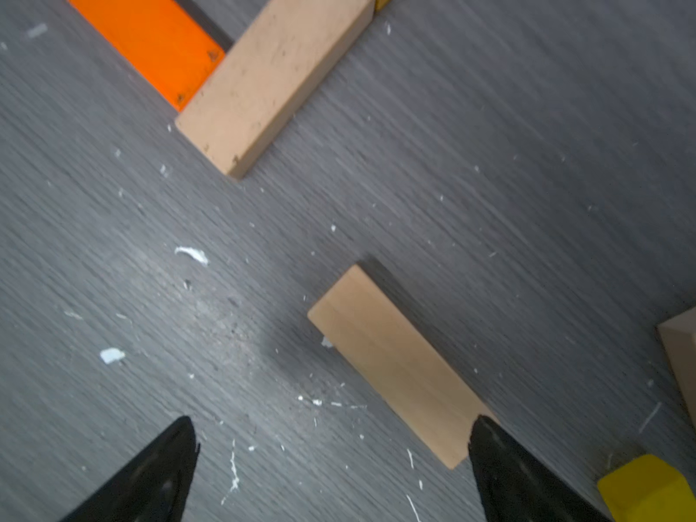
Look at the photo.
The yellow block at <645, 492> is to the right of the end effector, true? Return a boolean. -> True
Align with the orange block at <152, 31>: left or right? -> Left
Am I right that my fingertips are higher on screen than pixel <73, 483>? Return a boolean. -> True
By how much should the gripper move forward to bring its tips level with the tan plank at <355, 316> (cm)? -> 3.8 cm
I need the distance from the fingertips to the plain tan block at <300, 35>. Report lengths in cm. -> 13.6 cm
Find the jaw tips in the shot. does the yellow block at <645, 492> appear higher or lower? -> Lower
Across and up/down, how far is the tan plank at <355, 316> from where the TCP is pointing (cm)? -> 0.5 cm to the right; 1.4 cm up
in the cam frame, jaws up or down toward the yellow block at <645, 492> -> Down
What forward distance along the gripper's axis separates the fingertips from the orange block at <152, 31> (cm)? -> 8.0 cm
